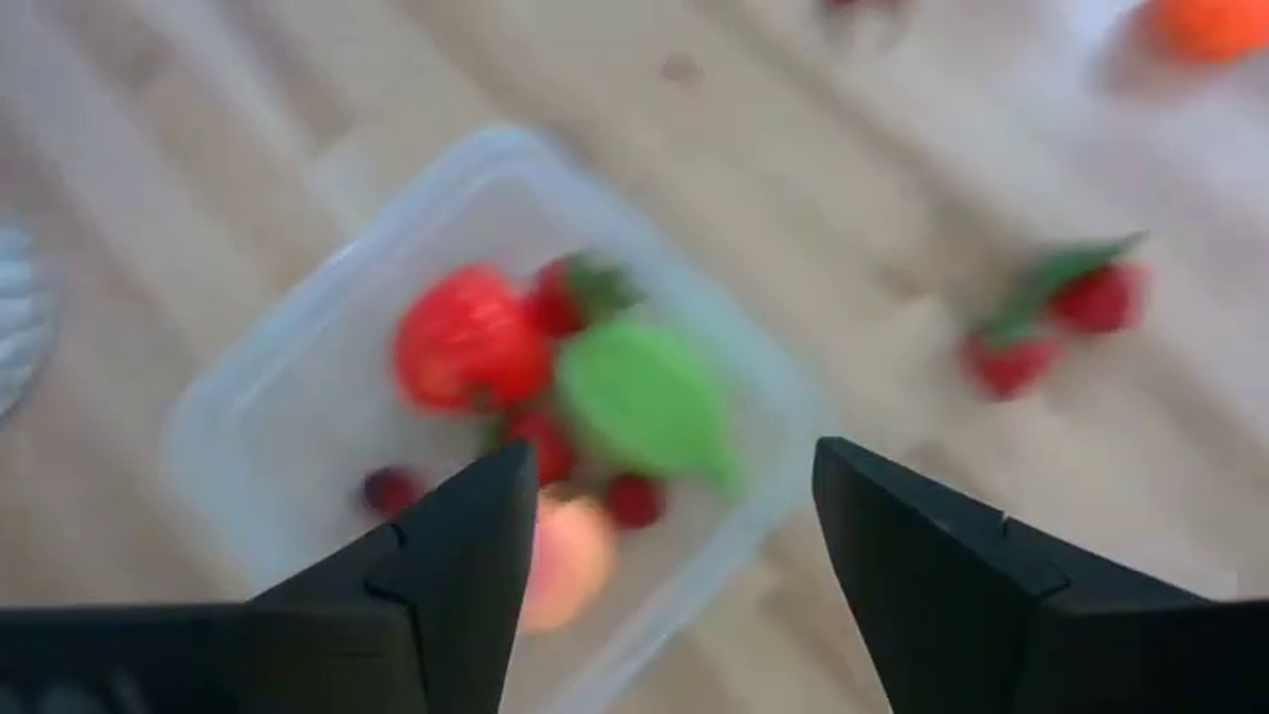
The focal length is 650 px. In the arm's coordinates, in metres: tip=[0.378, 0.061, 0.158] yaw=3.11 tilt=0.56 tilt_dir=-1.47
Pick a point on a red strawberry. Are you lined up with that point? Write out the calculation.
Red strawberry: pixel (637, 492)
Going straight down, the gripper lands at: (689, 475)
Gap right in the image ≈ -0.020 m
Gap up in the image ≈ -0.007 m
Image right, in the arm's axes = (cos(yaw), sin(yaw)) = (cos(3.11), sin(3.11)) = (-1.000, 0.032)
Image up, in the arm's axes = (-sin(yaw), cos(yaw)) = (-0.032, -1.000)
Move = gap right · image right + gap up · image up = -0.020 · (-1.000, 0.032) + (-0.007) · (-0.032, -1.000) = (0.020, 0.006) m
Goal = tip + move = (0.378, 0.061) + (0.020, 0.006) = (0.398, 0.067) m
Length of the move = √(0.020² + 0.006²) = 0.021 m
Lined up (within 0.02 m)? 0.021 ≥ 0.02, so no
